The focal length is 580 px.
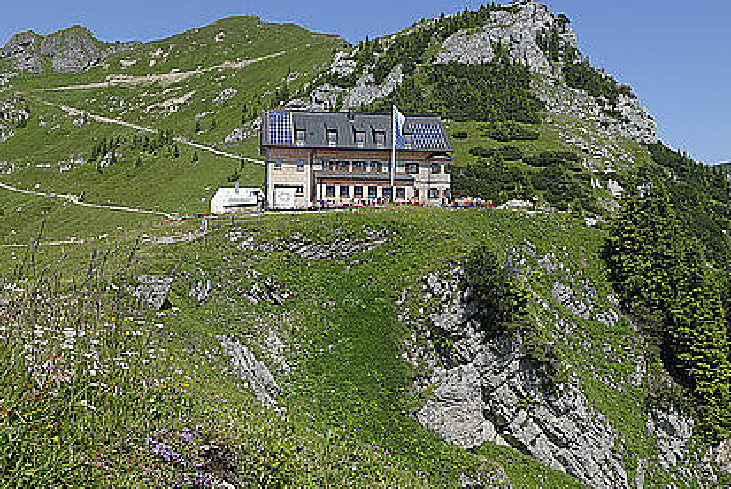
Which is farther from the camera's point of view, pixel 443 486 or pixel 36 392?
pixel 443 486

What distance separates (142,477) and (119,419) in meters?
1.25

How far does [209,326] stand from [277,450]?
1679 centimetres

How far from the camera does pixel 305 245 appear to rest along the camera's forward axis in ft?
125

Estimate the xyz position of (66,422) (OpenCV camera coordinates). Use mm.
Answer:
(-4204, 2495, 8038)

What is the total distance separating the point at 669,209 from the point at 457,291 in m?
25.5

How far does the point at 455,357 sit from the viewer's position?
31.8 m

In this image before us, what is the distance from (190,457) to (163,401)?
165cm

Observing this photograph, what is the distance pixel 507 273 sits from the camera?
3375cm

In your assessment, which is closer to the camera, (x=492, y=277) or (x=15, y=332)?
(x=15, y=332)

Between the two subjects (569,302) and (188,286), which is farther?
(569,302)

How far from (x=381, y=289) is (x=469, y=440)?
29.7 ft

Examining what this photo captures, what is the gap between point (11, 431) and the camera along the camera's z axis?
22.8ft

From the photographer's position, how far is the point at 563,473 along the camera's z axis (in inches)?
1257

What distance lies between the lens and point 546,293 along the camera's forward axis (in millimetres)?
40460

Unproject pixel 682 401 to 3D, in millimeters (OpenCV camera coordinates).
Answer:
(19701, 9721, 38963)

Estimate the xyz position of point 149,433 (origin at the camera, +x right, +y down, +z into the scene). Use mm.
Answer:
(-3328, 2890, 8910)

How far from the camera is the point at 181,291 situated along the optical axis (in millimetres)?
29207

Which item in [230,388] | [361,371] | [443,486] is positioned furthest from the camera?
[361,371]

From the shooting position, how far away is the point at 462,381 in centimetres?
3088

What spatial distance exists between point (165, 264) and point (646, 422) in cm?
3012

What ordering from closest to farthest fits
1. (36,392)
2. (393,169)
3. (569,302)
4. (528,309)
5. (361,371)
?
(36,392)
(361,371)
(528,309)
(569,302)
(393,169)

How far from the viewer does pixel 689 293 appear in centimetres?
4302
